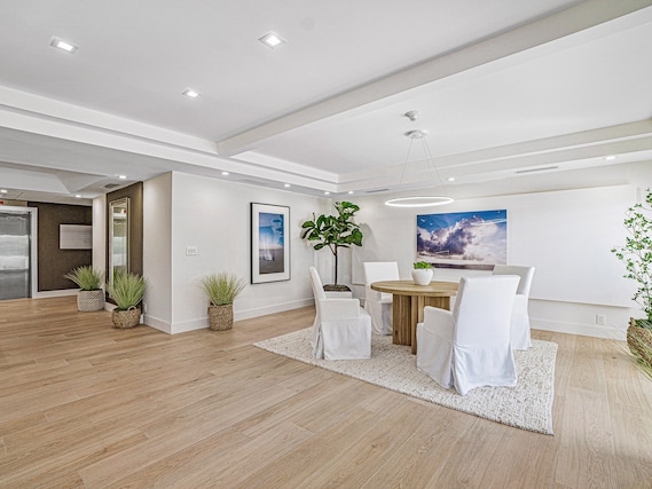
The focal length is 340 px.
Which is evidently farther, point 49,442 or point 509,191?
point 509,191

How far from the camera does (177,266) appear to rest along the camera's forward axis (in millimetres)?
4949

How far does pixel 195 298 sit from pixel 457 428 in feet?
13.4

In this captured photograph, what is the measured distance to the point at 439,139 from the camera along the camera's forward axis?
14.0 feet

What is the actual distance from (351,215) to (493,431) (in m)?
5.01

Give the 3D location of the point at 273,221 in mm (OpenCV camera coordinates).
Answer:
(-1003, -434, 6367)

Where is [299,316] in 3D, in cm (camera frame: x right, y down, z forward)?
(-48, 130, 607)

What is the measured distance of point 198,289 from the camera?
206 inches

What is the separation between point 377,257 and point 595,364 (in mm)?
3987

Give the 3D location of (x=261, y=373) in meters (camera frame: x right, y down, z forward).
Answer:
(-0.64, 1.29, 3.36)

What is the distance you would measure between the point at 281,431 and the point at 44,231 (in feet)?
29.4

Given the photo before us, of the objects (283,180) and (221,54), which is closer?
(221,54)

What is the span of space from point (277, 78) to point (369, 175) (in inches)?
143

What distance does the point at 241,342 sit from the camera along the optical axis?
14.6 ft

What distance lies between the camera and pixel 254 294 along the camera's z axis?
609 cm

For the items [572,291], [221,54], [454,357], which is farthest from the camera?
[572,291]

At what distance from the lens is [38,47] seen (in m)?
2.25

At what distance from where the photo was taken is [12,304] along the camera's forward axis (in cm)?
726

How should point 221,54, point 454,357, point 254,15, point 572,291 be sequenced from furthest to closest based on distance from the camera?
1. point 572,291
2. point 454,357
3. point 221,54
4. point 254,15

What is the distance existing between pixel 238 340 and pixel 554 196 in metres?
5.03

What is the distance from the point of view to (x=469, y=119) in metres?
3.62

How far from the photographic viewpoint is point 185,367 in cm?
356

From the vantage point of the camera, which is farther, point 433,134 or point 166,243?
point 166,243
